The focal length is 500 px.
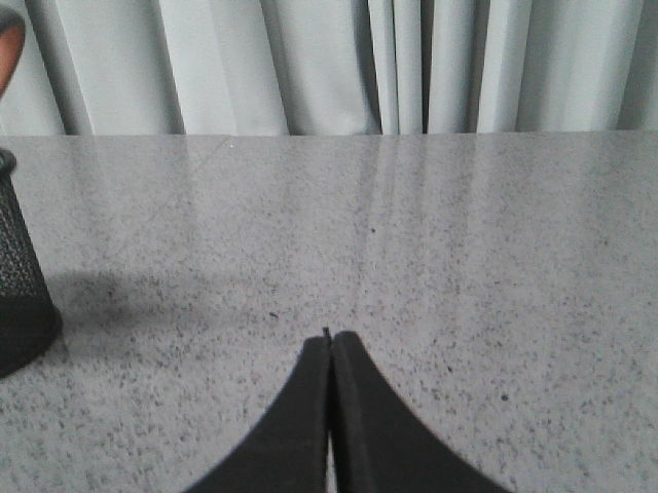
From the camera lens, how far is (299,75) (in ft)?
2.008

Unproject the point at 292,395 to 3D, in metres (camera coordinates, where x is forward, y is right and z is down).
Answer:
(0.086, -0.007, 0.027)

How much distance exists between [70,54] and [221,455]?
57.1 centimetres

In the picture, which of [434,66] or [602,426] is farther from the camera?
[434,66]

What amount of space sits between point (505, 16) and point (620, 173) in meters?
0.212

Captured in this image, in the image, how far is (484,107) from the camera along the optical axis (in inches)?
23.39

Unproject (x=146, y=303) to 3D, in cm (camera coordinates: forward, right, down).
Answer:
(30.0, -11.1, 4.0)

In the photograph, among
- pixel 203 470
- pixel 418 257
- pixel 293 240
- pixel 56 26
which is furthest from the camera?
pixel 56 26

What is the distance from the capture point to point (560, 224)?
14.64 inches

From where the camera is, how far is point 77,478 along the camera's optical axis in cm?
19.6

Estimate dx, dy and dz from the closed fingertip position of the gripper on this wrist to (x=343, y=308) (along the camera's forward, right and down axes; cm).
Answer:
(17.1, 0.6, 1.0)

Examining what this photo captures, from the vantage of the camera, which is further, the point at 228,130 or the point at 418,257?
the point at 228,130

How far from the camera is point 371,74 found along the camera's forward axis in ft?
1.972

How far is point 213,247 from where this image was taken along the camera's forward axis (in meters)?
0.361

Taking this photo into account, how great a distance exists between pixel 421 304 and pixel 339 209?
14.4 centimetres

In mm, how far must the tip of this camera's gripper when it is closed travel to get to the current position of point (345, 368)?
24

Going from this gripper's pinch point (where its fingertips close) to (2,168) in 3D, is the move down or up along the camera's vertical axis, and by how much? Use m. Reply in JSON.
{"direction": "up", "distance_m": 0.063}

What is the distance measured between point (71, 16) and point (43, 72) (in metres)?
0.090

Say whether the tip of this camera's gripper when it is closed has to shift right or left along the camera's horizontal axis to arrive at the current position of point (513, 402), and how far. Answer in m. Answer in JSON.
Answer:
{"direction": "right", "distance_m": 0.079}

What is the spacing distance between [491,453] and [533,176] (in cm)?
31.7

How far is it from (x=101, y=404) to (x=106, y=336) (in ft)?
0.170

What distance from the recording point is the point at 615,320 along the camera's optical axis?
271mm

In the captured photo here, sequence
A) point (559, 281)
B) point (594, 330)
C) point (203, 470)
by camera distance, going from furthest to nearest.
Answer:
point (559, 281) > point (594, 330) > point (203, 470)

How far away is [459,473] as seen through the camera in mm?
63

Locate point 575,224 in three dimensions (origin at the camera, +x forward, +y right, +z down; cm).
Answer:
(37.1, 17.7, -0.8)

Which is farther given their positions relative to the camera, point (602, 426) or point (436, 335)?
point (436, 335)

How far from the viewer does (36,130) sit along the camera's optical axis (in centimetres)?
63.4
